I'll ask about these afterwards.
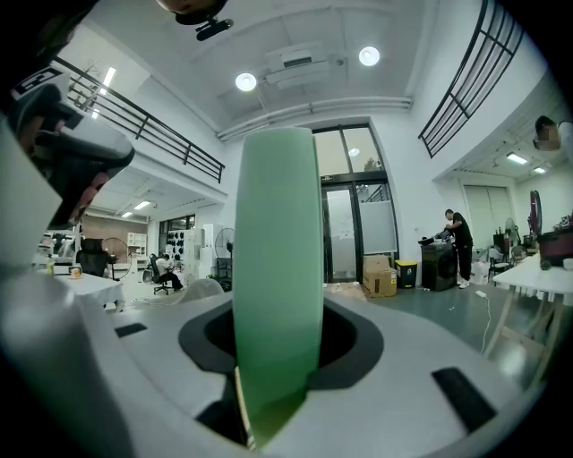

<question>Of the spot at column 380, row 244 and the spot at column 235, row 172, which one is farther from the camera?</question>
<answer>the spot at column 235, row 172</answer>
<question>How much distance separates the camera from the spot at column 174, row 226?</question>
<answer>about 15.5 feet</answer>
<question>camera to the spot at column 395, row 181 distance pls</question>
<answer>about 8.0 feet</answer>
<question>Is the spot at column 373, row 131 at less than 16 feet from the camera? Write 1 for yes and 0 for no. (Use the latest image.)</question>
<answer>1</answer>
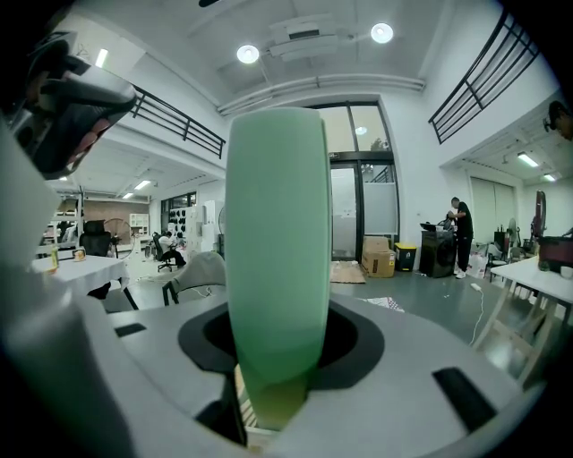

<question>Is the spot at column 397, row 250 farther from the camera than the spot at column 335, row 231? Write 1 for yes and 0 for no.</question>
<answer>0</answer>
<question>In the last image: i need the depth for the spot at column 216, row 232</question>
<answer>about 10.5 feet</answer>
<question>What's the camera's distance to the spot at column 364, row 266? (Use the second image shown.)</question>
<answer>about 7.9 feet</answer>
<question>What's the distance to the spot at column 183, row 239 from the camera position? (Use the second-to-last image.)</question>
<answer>about 14.4 feet</answer>
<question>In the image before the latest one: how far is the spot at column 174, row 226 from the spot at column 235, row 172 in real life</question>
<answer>about 12.2 feet</answer>
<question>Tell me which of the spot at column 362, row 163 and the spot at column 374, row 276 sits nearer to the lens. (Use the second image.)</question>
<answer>the spot at column 374, row 276</answer>
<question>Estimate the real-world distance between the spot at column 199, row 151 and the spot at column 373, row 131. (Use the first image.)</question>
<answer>about 15.5 feet</answer>
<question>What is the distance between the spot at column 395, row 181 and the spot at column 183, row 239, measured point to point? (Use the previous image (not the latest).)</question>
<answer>about 22.3 feet</answer>
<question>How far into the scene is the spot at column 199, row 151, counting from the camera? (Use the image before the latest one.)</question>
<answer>about 9.8 feet</answer>
